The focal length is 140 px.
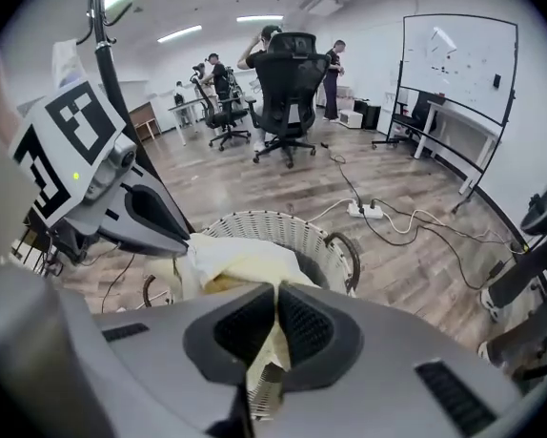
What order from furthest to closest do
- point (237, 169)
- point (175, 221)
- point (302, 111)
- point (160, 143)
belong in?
1. point (160, 143)
2. point (237, 169)
3. point (302, 111)
4. point (175, 221)

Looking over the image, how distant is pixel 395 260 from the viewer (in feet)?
2.01

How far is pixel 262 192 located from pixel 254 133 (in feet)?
5.40

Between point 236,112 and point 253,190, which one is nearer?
point 253,190

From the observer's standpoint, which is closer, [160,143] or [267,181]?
[267,181]

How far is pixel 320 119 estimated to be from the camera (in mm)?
2614

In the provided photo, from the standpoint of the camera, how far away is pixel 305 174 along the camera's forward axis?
1208mm

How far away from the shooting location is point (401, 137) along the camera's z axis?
1631mm

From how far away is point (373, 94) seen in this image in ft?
6.04

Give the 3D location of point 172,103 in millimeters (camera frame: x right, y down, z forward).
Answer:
(-3605, -3969, 3585)

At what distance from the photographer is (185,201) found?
3.797 ft

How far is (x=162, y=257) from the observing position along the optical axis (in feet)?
0.45

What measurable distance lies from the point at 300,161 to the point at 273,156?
1.054 feet

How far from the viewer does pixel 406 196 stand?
900 mm

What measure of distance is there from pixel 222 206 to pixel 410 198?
4.906ft

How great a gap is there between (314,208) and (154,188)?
88.5cm

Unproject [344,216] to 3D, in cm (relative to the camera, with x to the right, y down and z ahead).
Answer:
(44.8, -1.5, 85.0)

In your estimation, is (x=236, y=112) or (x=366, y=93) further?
(x=366, y=93)

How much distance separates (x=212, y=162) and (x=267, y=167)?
0.74 metres

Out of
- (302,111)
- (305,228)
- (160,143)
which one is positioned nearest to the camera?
(305,228)

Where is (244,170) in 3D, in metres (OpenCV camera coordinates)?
(-0.291, -0.482, 1.372)

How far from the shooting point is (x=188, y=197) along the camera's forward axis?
1195 millimetres

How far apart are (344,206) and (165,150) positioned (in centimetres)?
352.8
